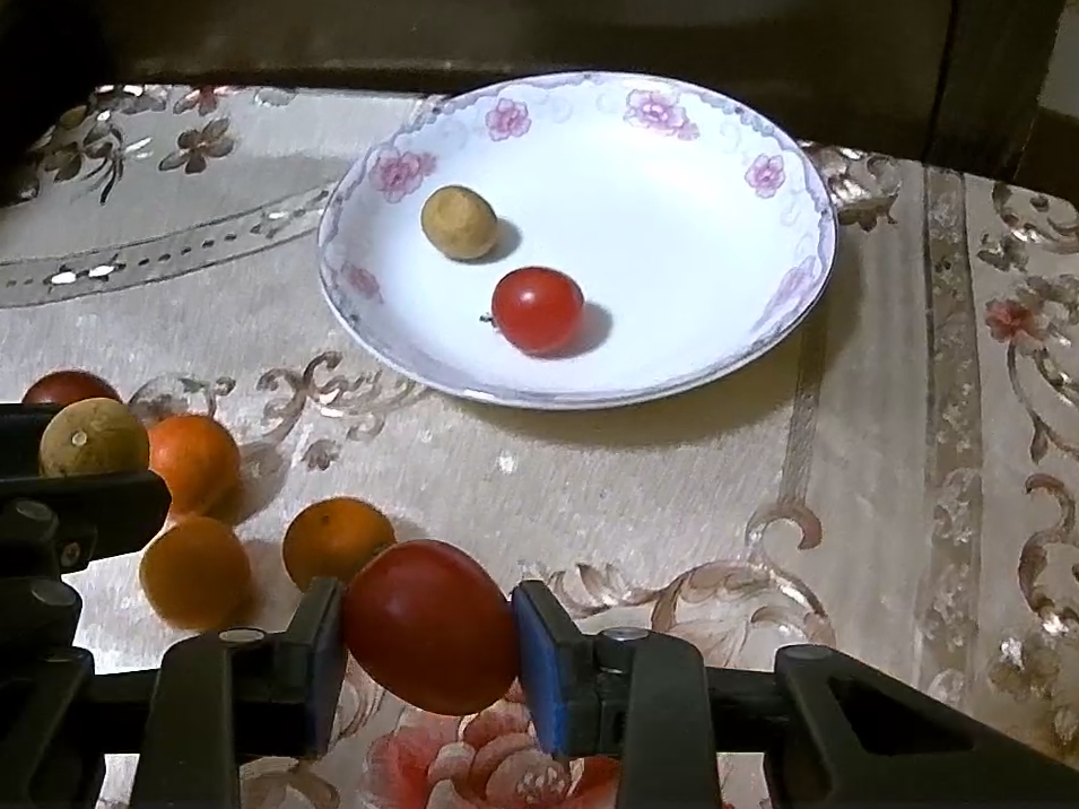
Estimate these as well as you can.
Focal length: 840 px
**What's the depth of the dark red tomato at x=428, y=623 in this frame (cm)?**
12.7 cm

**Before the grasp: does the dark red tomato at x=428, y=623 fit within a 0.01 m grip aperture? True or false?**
false

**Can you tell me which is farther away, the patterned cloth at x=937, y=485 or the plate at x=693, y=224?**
the plate

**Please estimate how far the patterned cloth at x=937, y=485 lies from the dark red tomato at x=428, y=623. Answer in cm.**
17.7 cm

